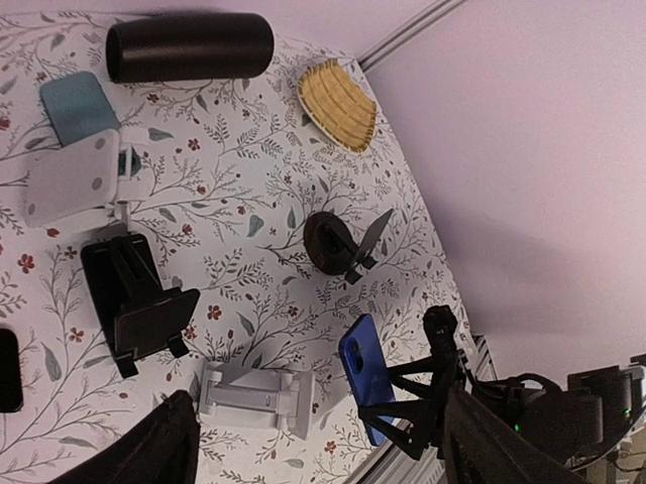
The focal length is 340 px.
In the direction the gripper is pointing, how far off is the phone at (x=359, y=348)? Answer: Estimated 7.5 in.
Compute the lateral displacement of the phone at (x=359, y=348) from the center of the fingertips. Answer: Best guess: 1.5 in to the right.
